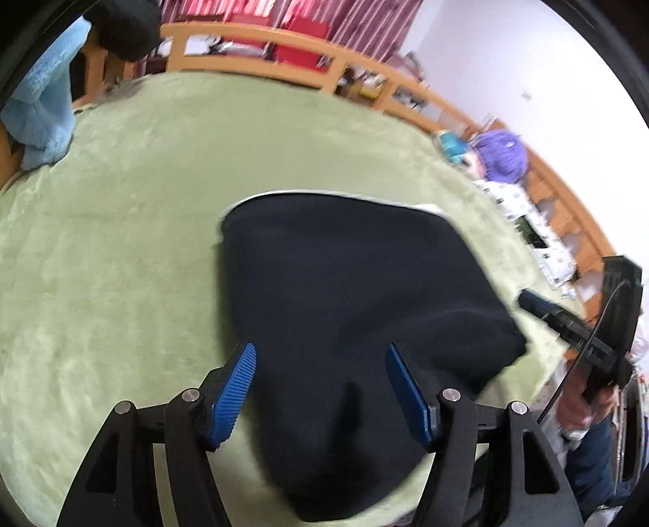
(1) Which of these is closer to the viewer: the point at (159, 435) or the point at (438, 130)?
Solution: The point at (159, 435).
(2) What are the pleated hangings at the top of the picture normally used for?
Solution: Covering a window
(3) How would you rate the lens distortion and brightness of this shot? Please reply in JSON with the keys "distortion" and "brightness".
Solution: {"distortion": "strong fisheye", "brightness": "well lit"}
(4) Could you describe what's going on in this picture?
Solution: A piece of black fabric lies folded on a bed with a pale green cover and a wooden railing. Two black gripper jaws with blue pads reach in from the bottom edge, and another similar device is held by a hand on the right. Patterned curtains and a white wall are visible in the background.
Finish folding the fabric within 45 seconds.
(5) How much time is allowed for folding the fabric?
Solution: The folding should be finished within 45 seconds.
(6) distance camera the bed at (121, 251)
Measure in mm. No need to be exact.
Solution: Roughly 207 mm.
